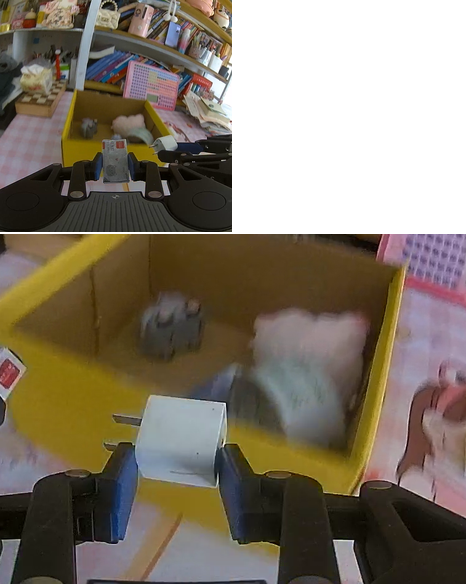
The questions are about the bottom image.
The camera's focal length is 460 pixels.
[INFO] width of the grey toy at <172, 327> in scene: 0.059 metres.
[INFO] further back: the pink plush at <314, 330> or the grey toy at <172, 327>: The grey toy.
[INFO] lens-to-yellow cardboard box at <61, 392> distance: 0.271 metres.
